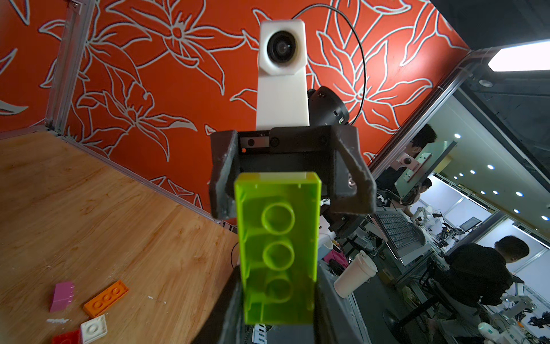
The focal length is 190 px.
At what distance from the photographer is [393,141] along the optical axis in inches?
27.51

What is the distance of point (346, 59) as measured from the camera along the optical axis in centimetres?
60.5

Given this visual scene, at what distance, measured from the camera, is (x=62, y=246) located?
414 mm

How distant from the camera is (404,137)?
676 mm

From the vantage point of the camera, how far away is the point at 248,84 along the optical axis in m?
0.64

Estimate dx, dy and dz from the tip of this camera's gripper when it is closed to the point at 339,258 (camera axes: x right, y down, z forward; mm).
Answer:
(316, 398, 906)

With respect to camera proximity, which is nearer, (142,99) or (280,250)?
(280,250)

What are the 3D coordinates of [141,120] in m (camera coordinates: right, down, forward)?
(-0.476, -0.151, 0.671)

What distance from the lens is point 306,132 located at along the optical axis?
15.9cm

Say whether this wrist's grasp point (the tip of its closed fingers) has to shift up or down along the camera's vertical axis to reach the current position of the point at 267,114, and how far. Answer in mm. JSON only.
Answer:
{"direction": "up", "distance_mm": 94}

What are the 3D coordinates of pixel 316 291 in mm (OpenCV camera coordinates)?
(15, 47, 77)

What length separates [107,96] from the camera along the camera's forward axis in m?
0.64

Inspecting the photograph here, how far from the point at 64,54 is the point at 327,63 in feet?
2.61

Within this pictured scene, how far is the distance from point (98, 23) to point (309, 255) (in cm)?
85.2

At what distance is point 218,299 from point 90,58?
0.85 metres

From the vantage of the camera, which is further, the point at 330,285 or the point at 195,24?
the point at 195,24

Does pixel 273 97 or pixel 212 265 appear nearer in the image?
pixel 273 97

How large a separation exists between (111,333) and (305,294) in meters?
0.49

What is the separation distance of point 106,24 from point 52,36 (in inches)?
5.45

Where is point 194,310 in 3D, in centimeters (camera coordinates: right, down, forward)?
(-20.2, 32.6, 46.6)

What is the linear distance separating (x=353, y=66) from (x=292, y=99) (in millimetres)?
550

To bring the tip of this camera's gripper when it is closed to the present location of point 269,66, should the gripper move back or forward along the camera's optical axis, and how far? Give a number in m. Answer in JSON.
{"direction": "forward", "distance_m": 0.076}

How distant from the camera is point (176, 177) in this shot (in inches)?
29.52

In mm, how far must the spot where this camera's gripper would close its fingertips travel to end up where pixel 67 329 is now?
485

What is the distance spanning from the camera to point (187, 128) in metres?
0.69

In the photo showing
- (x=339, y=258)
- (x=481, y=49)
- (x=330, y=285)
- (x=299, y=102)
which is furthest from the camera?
(x=339, y=258)

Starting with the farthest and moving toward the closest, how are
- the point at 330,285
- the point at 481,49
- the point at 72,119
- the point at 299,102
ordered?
the point at 72,119 > the point at 481,49 > the point at 299,102 > the point at 330,285
